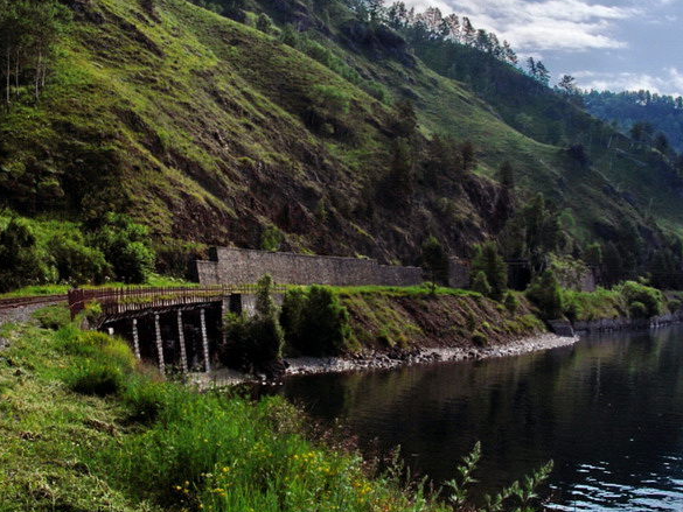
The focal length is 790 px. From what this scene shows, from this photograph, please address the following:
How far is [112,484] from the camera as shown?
11726 millimetres

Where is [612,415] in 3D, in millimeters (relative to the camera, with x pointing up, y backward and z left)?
(-9375, -45370, -15886)

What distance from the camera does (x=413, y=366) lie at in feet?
216

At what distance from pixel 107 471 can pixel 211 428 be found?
6.85 feet

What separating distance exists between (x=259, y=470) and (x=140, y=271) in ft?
186

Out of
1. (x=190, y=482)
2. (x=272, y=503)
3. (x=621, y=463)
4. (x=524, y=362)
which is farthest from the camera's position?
(x=524, y=362)

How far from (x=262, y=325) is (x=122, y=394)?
1376 inches

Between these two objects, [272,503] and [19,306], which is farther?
[19,306]

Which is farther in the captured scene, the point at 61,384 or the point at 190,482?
the point at 61,384

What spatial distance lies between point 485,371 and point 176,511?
5568 cm

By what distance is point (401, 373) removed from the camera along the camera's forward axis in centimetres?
6001

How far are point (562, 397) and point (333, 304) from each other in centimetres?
1919

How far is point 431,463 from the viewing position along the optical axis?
30.9 metres

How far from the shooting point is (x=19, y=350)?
939 inches

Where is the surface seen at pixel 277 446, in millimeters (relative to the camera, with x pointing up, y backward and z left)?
(-3462, -14608, 1144)

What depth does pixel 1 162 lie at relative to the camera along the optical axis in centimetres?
7363

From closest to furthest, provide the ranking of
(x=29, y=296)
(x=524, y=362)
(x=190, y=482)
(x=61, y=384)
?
1. (x=190, y=482)
2. (x=61, y=384)
3. (x=29, y=296)
4. (x=524, y=362)

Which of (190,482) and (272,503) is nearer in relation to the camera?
(272,503)

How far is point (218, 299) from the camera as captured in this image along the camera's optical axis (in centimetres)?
5608

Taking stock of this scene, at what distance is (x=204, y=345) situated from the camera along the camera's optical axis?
53036mm

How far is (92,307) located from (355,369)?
2556 centimetres

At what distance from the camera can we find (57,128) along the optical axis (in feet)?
264

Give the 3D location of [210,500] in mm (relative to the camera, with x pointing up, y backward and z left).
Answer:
(-3215, -10622, 1696)
